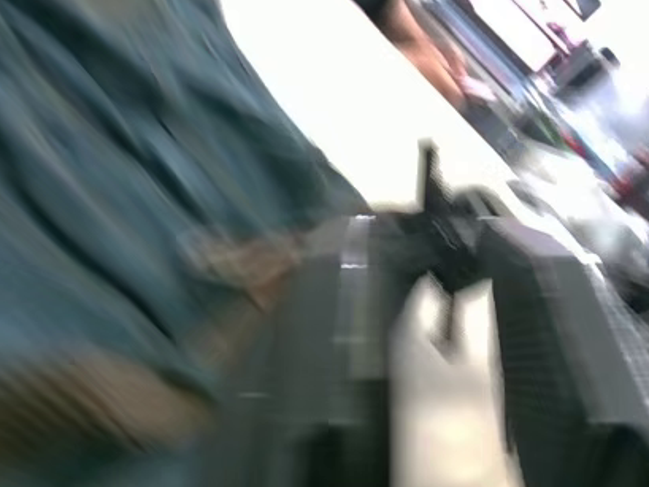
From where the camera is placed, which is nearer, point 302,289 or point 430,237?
point 302,289

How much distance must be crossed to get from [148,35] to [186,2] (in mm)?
100

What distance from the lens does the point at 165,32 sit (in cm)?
43.2

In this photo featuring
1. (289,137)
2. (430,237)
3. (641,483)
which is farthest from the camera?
(289,137)

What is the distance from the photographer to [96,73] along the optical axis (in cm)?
34.7

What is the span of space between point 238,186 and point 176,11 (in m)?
0.176

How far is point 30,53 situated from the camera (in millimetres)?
313

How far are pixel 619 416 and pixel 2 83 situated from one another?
302 mm

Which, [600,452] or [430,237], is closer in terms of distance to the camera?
[600,452]

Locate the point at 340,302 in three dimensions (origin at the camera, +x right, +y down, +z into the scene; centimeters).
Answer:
(0.2, 0.7, 7.0)

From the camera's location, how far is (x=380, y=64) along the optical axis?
2.632ft

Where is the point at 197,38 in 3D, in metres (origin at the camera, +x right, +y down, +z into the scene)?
(-0.092, -0.148, 0.463)

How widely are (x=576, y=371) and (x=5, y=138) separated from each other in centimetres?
27.4

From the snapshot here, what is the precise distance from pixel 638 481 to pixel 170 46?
0.414 meters

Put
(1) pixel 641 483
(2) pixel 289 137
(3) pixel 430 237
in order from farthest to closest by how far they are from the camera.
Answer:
1. (2) pixel 289 137
2. (3) pixel 430 237
3. (1) pixel 641 483

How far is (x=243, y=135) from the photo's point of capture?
419 mm

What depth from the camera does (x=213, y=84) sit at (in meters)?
0.424

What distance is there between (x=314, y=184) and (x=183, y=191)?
11.4cm

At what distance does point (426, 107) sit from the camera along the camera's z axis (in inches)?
32.07

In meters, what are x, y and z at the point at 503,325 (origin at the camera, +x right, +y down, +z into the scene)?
(0.022, 0.010, 0.077)

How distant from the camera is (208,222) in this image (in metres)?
0.325

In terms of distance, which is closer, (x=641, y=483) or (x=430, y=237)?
(x=641, y=483)

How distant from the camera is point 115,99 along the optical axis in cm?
34.4
